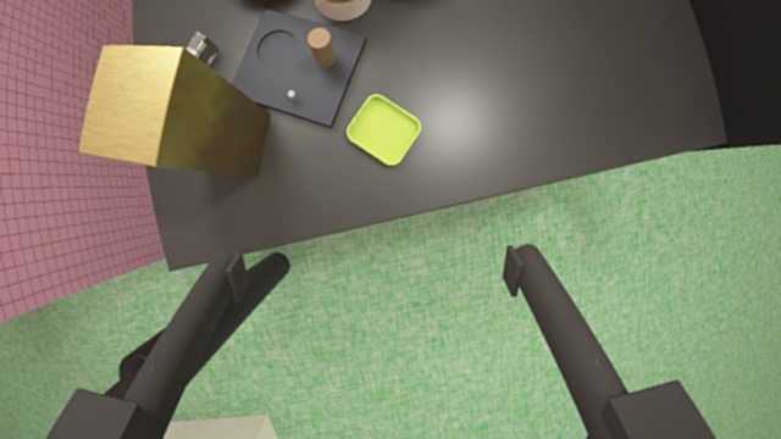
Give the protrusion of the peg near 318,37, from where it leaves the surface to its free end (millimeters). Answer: about 61 millimeters
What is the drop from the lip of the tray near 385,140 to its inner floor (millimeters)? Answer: about 12 millimeters
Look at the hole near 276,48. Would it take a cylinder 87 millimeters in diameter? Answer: no
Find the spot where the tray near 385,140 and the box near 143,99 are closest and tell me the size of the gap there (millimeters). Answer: about 90 millimeters
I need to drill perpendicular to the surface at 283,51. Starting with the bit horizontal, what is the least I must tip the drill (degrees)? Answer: about 90°
